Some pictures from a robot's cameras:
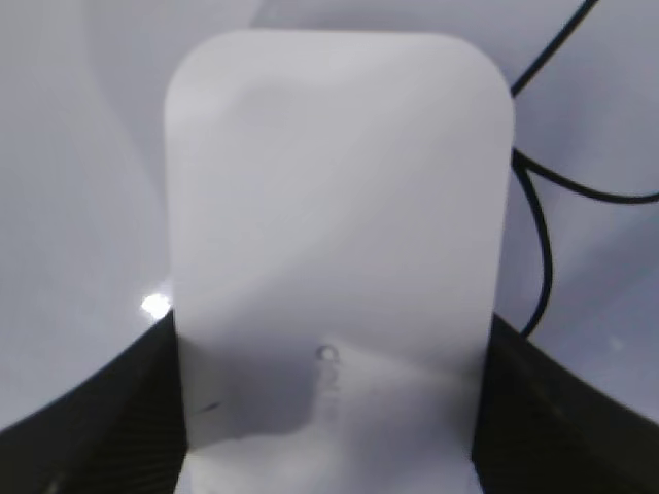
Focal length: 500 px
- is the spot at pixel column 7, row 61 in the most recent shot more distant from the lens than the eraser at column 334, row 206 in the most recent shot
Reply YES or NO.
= YES
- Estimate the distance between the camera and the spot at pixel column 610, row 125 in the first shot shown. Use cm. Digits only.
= 11.8
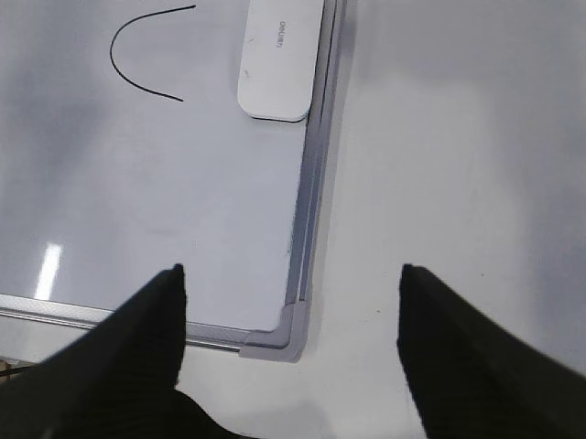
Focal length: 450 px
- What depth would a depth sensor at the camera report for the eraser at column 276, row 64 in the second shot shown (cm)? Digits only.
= 36.3
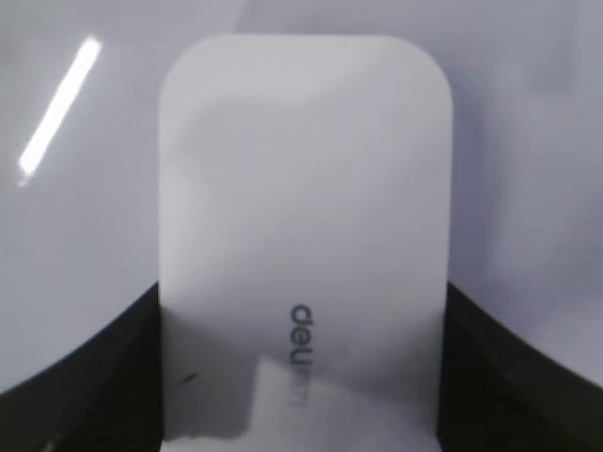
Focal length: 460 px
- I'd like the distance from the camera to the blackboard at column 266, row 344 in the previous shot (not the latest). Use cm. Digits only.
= 35.5
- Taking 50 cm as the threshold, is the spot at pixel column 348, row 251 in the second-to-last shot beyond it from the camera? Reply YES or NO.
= NO
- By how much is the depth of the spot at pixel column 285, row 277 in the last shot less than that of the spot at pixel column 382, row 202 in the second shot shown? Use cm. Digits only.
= 28.8
